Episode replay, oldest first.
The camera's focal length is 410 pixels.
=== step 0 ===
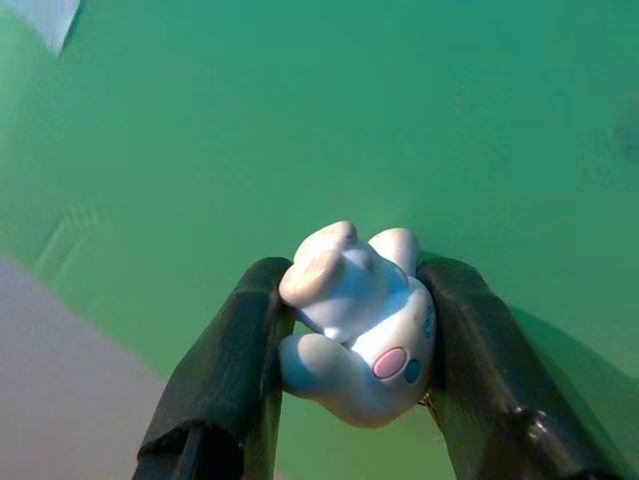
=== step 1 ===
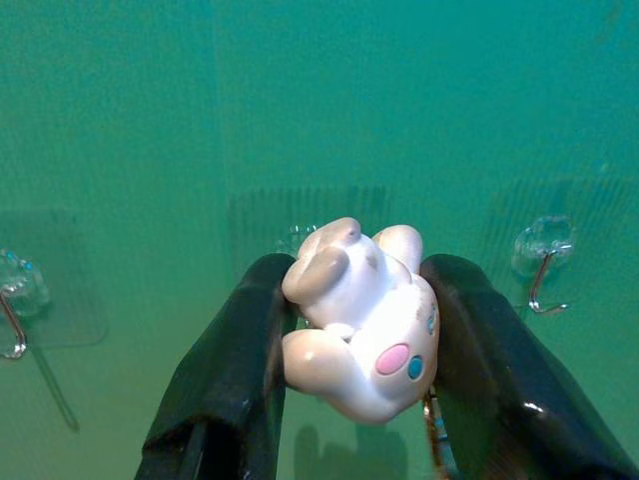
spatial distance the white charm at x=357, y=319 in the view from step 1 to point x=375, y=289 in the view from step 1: 7 millimetres
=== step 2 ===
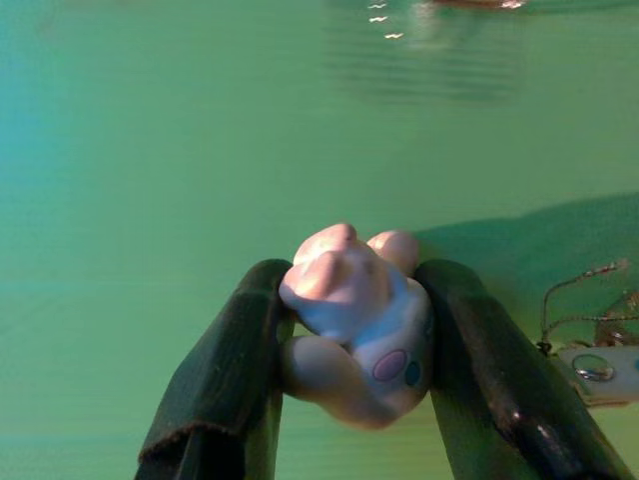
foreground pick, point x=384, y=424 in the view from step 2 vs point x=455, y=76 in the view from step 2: point x=384, y=424 in the view from step 2
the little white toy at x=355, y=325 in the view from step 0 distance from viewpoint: 78 millimetres
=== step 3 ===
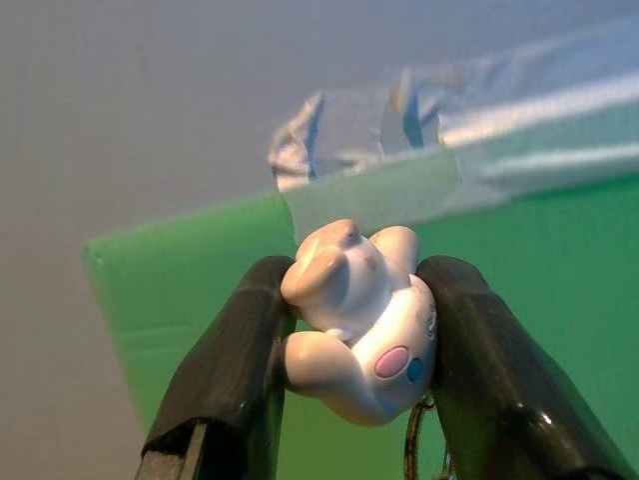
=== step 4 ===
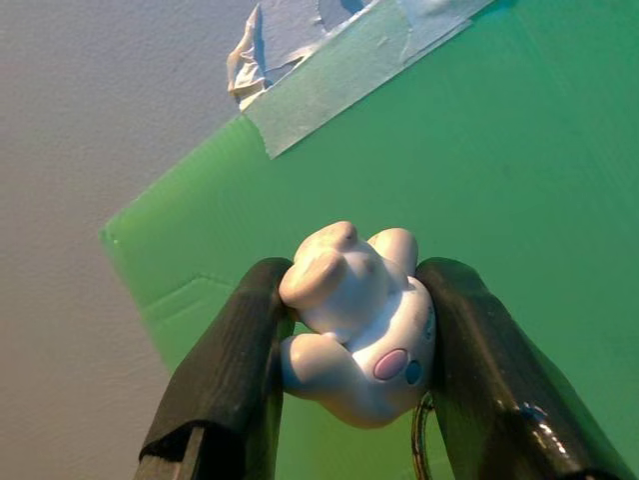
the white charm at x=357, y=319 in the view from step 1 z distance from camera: 77 millimetres
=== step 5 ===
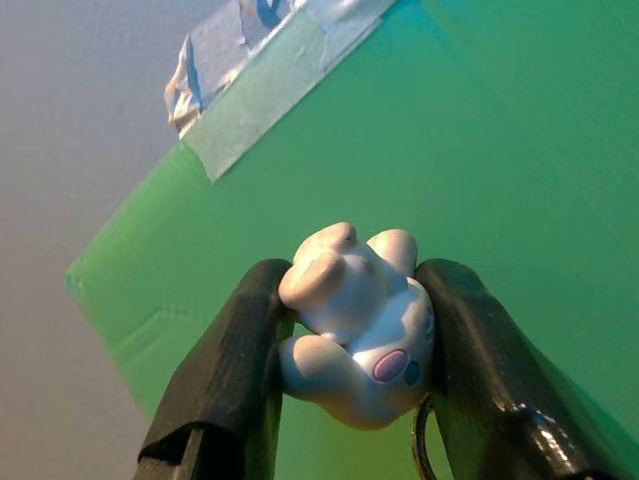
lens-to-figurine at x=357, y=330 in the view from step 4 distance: 76 millimetres
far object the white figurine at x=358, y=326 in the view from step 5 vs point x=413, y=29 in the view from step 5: point x=413, y=29 in the view from step 5
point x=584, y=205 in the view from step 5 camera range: 93 millimetres
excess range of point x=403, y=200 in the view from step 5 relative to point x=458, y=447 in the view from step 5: 36 millimetres
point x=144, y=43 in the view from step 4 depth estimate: 153 millimetres
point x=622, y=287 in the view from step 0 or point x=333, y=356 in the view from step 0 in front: point x=333, y=356 in the view from step 0
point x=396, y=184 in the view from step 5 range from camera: 109 millimetres
